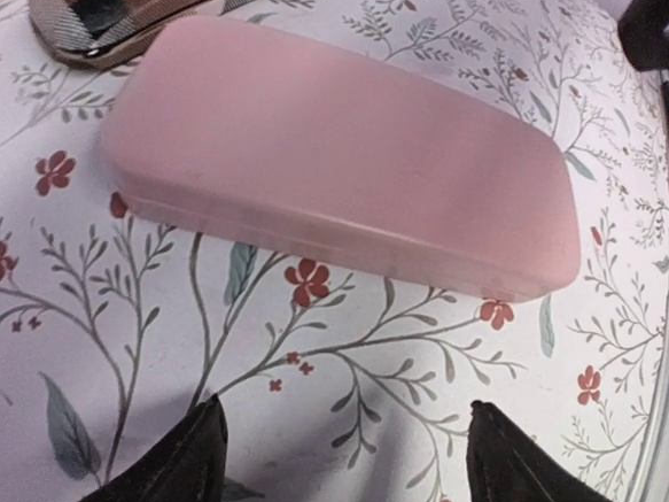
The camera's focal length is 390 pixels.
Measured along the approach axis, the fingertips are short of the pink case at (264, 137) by 4.0 cm.
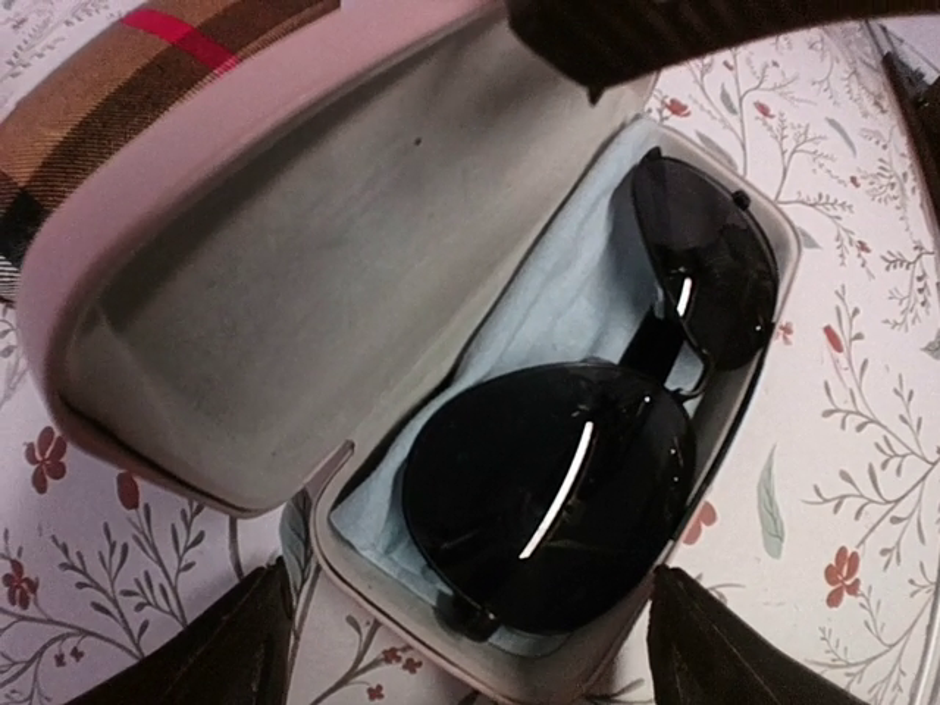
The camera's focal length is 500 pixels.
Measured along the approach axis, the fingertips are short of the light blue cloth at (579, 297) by 5.3 cm.
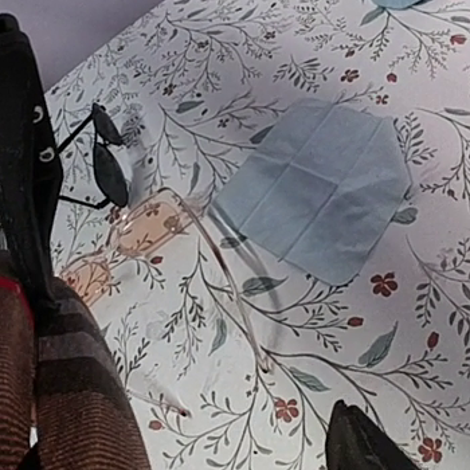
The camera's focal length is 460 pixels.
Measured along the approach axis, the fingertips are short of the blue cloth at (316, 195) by 23.3 cm.
